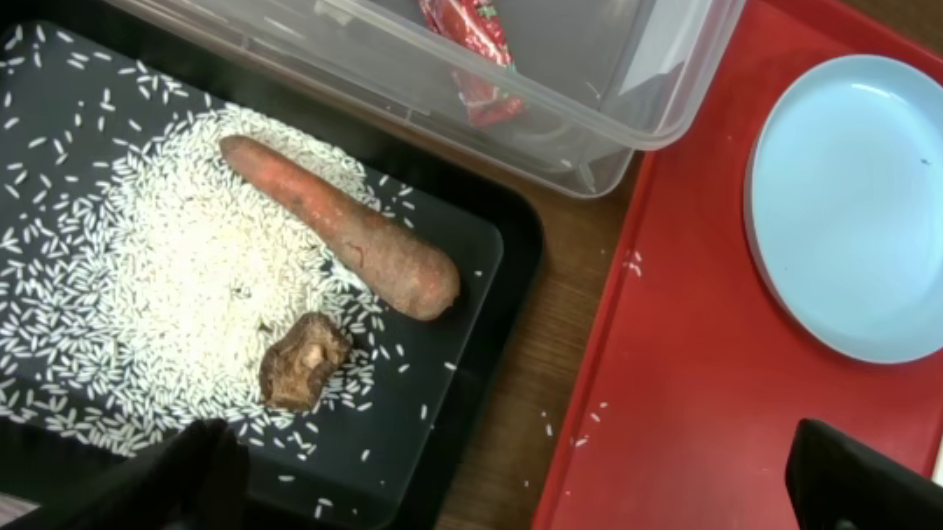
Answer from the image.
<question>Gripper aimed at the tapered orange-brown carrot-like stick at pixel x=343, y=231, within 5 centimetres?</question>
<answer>No</answer>
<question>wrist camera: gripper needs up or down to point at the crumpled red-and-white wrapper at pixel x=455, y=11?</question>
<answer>Up</answer>
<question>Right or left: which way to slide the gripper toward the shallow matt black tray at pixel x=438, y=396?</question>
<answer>Left</answer>
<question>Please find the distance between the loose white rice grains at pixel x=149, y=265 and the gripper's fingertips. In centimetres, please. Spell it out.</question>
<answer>Twenty-four centimetres</answer>
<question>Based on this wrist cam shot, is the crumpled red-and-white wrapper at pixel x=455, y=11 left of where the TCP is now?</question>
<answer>Yes</answer>
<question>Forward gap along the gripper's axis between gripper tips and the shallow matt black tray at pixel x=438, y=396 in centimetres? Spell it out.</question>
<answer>Fifteen centimetres</answer>
